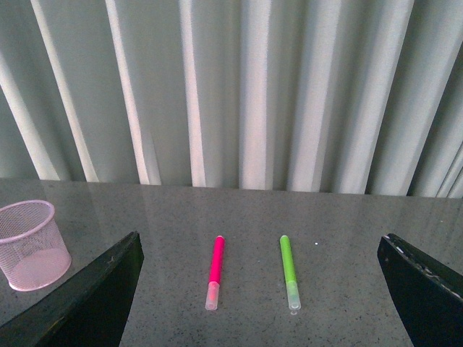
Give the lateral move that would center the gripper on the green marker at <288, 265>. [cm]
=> right 7.6
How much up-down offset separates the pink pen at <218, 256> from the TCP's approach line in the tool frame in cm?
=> down 26.2
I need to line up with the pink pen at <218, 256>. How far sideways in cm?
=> left 3.0
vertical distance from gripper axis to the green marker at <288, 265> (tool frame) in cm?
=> down 26.3
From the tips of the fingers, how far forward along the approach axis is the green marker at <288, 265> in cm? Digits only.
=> 23.3
